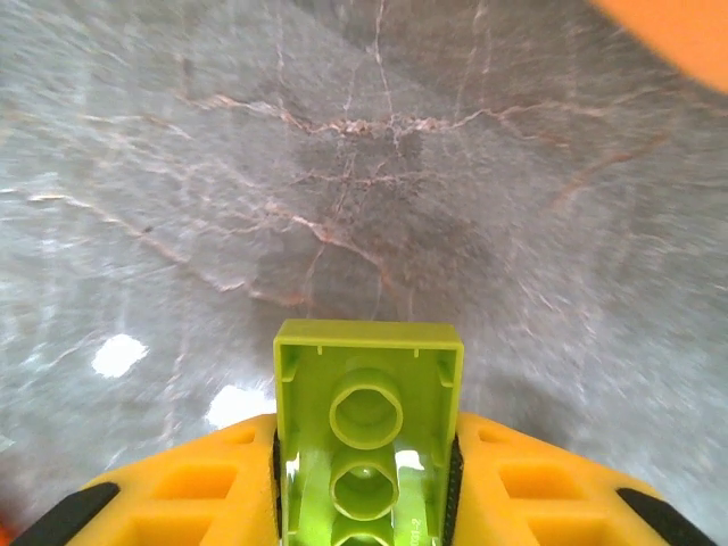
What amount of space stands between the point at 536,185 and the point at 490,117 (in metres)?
0.020

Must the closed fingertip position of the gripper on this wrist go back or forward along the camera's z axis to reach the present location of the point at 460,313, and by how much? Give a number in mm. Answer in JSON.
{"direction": "forward", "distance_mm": 20}

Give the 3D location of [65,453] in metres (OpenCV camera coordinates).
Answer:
(-0.080, 0.049, 0.121)

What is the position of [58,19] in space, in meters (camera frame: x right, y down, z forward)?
(-0.066, -0.056, 0.098)

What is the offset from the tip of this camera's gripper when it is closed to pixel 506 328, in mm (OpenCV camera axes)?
(37, -21, 21)

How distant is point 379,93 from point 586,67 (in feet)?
0.156

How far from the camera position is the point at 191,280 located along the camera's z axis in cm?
11.1

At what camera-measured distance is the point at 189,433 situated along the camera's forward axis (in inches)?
4.73

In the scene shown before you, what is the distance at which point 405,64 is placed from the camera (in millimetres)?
101

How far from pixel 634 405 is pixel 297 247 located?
0.099 meters

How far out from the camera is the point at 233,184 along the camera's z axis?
0.106 meters

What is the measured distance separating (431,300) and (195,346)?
6.2cm

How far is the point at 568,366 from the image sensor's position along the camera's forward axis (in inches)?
4.59

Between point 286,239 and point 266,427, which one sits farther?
point 286,239

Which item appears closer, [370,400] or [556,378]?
[370,400]

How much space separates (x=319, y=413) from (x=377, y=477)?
0.017 meters

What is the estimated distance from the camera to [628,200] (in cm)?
10.7

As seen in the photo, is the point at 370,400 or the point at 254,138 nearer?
the point at 370,400

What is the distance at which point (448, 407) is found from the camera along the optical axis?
78 millimetres

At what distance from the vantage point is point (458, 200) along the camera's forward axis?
4.22 inches

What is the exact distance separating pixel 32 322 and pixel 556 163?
0.136m

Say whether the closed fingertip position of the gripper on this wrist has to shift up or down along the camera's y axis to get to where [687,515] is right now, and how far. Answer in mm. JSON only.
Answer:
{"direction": "down", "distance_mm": 34}

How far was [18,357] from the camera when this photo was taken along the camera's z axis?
11.5 cm

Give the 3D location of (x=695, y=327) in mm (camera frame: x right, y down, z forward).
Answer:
(87, 14, 114)

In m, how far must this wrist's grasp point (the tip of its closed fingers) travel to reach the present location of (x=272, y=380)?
0.034
